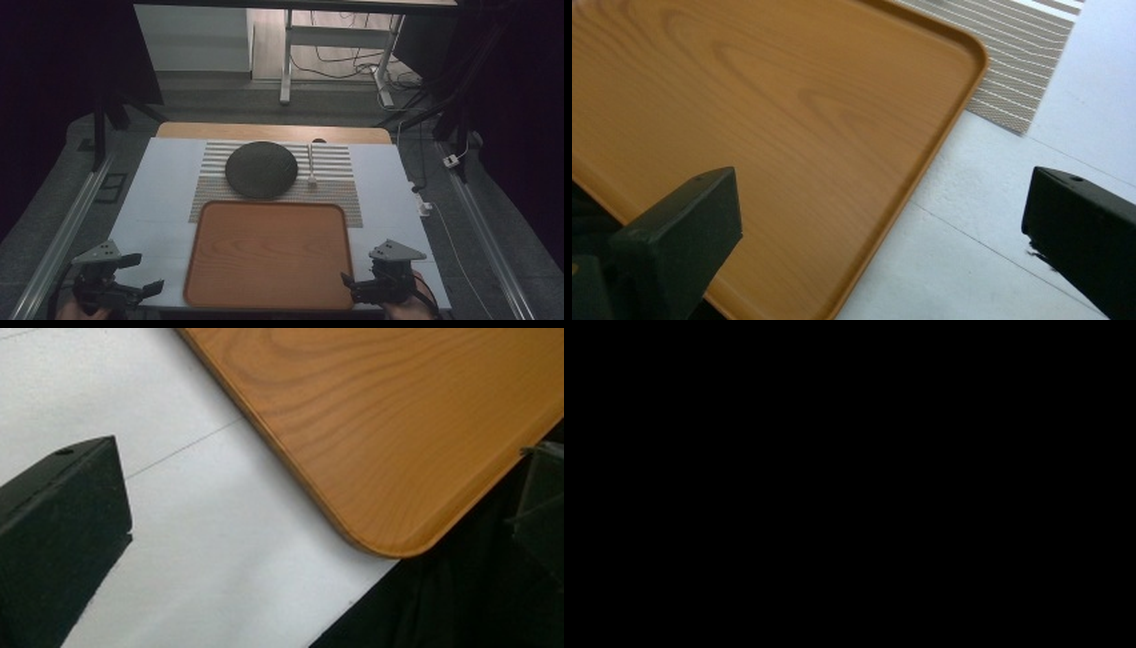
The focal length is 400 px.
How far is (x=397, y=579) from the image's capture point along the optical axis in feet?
0.806

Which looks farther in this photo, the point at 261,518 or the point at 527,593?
the point at 527,593

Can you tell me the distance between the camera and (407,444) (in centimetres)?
22.6

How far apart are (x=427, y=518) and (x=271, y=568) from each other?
8.9 cm

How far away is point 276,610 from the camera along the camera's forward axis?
6.78 inches

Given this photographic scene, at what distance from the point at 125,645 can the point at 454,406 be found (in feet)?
0.737

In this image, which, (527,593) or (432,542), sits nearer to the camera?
(432,542)

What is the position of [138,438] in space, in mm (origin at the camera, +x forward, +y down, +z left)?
(189, -23, 67)

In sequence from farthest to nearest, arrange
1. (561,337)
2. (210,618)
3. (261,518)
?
(561,337)
(261,518)
(210,618)

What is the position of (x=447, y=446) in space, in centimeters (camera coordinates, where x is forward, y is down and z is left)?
(23.4, -2.5, -9.9)

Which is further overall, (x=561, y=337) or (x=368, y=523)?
(x=561, y=337)

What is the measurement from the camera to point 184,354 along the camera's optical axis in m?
0.217

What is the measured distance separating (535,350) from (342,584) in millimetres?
251

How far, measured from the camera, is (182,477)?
0.187m

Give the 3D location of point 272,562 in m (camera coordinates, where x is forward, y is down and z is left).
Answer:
(0.181, 0.034, 0.004)

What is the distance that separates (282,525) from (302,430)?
54mm

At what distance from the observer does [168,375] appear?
0.209 metres

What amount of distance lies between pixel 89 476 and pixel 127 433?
12.3cm

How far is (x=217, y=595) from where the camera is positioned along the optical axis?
0.552 ft

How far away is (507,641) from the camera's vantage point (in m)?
0.207

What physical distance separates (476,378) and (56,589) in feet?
0.911

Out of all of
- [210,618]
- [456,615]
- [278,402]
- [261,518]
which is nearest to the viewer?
[210,618]

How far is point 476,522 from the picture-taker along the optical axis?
257 millimetres
